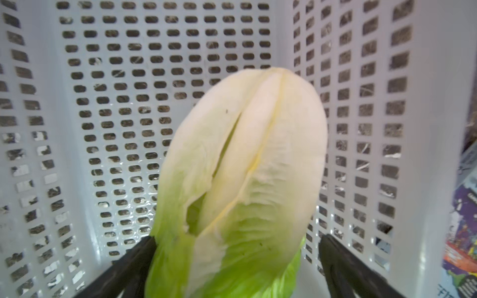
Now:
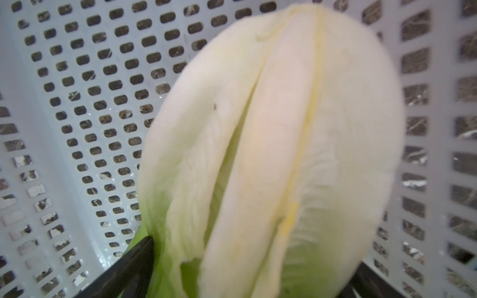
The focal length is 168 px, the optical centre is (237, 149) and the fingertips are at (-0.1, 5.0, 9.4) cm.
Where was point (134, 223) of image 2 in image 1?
[133, 206]
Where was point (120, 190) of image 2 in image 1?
[126, 174]
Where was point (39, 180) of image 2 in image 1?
[51, 157]
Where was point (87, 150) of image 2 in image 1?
[101, 134]
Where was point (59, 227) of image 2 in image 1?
[61, 202]
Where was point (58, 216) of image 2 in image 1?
[61, 192]
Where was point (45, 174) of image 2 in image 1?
[54, 151]
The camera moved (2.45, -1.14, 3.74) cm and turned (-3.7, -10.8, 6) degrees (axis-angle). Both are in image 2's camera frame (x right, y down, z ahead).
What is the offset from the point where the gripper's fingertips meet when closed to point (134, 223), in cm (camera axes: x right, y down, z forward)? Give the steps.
In image 1: (133, 206)
Lens distortion: small
Without the rotation = (133, 206) rotated by (3.7, 10.8, -6) degrees = (179, 198)
Shift in x = 179 - 134 = 45 px
Pixels from centre = 179 - 237 = -58 px
Depth = (focal length * move right - pixels from centre * move ahead) / shift = (168 * 2.45 - (-58) * 3.74) / 45 = (411.6 - (-216.92)) / 45 = 628.52 / 45 = 14.0 cm
Right of the camera: about -8.6 cm
Down from the camera: about 5.9 cm
From the fingertips = (right, down, depth) - fingertips = (-8.6, 5.9, 14.0) - (-0.1, 5.0, 9.4) = (-8.5, 0.9, 4.6) cm
Between the fingers? no
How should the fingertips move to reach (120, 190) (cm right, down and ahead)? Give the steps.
In image 1: (126, 174)
Lens distortion: small
Without the rotation = (126, 174) rotated by (3.7, 10.8, -6) degrees = (170, 170)
Shift in x = 170 - 120 = 50 px
Pixels from centre = 170 - 237 = -67 px
Depth = (focal length * move right - pixels from centre * move ahead) / shift = (168 * 2.45 - (-67) * 3.74) / 50 = (411.6 - (-250.58)) / 50 = 662.18 / 50 = 13.2 cm
Right of the camera = (x - centre x) * depth / focal length = (120 - 237) * 13.2 / 168 = -9.2 cm
Down from the camera = (y - centre y) * depth / focal length = (190 - 149) * 13.2 / 168 = 3.2 cm
From the fingertips = (right, down, depth) - fingertips = (-9.2, 3.2, 13.2) - (-0.1, 5.0, 9.4) = (-9.1, -1.8, 3.8) cm
Between the fingers? no
